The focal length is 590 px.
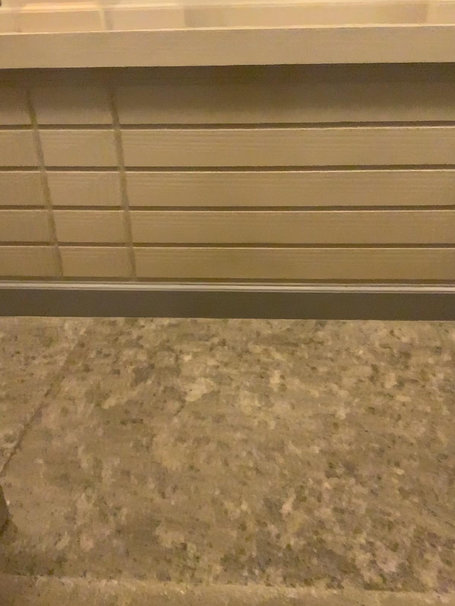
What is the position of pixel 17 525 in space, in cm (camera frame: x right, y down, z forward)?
(-106, 113, 299)

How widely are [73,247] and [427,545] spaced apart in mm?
3381

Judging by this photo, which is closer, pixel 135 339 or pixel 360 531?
pixel 360 531

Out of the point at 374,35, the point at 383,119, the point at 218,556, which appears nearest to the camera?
the point at 218,556

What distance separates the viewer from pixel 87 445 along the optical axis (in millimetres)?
3538

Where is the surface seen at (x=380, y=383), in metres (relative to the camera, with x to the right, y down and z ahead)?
(1.05, 0.56, 4.07)

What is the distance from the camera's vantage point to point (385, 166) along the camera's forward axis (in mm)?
4365

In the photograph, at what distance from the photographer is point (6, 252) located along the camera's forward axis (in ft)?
16.0

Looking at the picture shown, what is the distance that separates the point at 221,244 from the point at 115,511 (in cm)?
235

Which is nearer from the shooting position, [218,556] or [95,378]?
[218,556]

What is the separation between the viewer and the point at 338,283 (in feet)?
15.8

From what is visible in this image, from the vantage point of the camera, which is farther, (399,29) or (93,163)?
(93,163)

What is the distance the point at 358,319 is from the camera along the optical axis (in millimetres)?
4862

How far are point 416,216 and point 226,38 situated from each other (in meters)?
1.89

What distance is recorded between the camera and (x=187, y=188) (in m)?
4.55

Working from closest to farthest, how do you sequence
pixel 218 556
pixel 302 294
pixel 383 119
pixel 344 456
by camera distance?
pixel 218 556 < pixel 344 456 < pixel 383 119 < pixel 302 294

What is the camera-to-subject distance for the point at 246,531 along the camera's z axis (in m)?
2.92

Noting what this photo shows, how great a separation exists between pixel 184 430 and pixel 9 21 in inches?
119

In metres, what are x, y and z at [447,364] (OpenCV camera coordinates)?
(1.59, 0.44, 4.27)

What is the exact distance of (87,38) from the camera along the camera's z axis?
13.2ft

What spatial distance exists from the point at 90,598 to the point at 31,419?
61.5 inches

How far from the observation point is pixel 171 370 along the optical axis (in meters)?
4.28

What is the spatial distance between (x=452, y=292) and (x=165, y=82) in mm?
2732
